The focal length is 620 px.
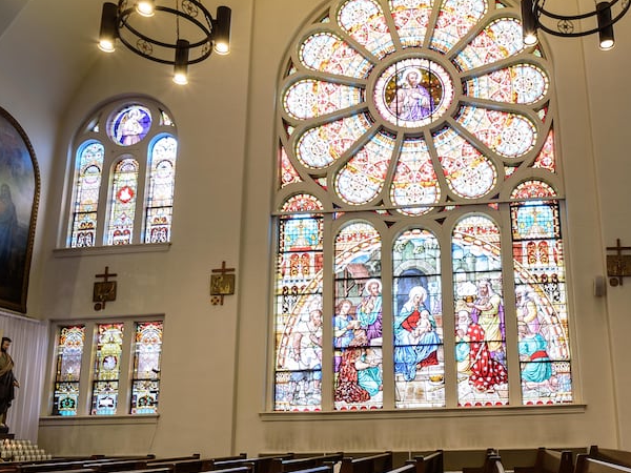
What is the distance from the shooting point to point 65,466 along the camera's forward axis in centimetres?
585

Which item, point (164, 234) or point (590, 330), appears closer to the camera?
point (590, 330)

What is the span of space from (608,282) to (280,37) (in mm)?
6328

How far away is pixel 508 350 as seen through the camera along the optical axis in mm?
8109

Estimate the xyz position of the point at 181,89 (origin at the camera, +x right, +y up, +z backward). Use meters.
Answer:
(-1.92, 2.22, -10.39)

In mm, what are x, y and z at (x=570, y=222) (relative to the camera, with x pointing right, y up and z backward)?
(3641, 198, -8293)

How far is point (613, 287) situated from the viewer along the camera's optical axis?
25.6 ft

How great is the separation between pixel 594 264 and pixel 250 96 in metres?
5.77

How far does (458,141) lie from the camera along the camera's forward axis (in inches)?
374

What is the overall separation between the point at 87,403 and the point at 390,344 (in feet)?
14.7

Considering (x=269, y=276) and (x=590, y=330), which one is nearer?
(x=590, y=330)

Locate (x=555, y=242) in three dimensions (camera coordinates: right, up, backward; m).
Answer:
(3.49, -0.09, -8.46)

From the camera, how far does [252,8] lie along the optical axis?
1053cm

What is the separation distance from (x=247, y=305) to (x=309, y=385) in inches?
57.2

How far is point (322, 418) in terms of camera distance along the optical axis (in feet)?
27.7

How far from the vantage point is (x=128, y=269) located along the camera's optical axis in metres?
9.91

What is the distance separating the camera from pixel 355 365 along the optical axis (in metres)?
8.71

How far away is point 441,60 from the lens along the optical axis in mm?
9727

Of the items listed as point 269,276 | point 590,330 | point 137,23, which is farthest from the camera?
point 137,23

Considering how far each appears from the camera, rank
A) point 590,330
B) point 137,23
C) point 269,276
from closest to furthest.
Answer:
point 590,330, point 269,276, point 137,23

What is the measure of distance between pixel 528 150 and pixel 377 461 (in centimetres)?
608

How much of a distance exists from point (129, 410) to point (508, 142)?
6767 millimetres
